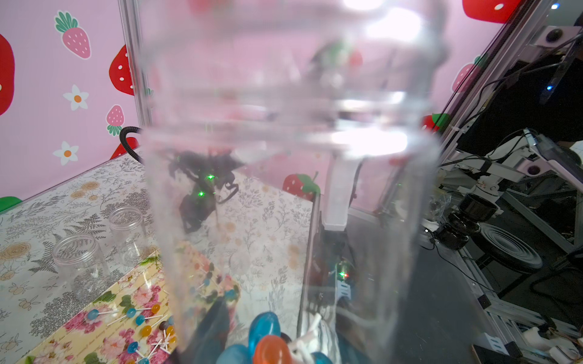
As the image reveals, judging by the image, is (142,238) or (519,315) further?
(519,315)

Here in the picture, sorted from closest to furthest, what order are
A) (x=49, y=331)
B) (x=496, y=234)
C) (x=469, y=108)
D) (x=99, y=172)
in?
(x=49, y=331)
(x=469, y=108)
(x=99, y=172)
(x=496, y=234)

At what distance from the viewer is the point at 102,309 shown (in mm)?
365

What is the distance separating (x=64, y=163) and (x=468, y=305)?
46.05 inches

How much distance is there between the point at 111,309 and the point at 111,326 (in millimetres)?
30

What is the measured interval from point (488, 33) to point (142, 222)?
3.104 feet

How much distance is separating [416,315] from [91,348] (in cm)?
65.4

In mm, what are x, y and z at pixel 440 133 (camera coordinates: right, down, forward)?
(468, -154, 609)

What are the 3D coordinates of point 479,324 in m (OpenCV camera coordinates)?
(0.496, 0.321, 0.513)

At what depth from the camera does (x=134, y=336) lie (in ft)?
1.13

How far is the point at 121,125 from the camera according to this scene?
703 mm

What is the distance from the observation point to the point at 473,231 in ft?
2.24

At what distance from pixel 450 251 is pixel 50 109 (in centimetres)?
124.4

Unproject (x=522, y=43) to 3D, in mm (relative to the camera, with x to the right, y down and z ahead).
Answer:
(533, -304, 457)

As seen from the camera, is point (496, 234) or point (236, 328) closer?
point (236, 328)

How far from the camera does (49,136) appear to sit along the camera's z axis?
51.9cm

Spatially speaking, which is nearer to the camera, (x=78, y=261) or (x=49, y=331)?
(x=49, y=331)

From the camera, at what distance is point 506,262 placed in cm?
106.3

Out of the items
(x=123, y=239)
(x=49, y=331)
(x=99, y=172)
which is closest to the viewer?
(x=49, y=331)

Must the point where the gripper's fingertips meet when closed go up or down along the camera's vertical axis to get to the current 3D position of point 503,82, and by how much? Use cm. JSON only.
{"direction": "up", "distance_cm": 29.6}

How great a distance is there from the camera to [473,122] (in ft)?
1.85

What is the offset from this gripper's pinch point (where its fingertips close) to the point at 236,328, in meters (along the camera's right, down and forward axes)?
(-0.078, 0.166, 0.240)

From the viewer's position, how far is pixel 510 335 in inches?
20.13

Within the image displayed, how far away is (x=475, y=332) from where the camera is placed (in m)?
0.49

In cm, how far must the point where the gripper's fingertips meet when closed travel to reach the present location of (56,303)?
50.4

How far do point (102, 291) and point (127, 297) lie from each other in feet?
0.17

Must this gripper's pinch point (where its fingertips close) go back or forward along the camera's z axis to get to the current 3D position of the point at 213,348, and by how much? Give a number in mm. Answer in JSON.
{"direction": "back", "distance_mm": 26}
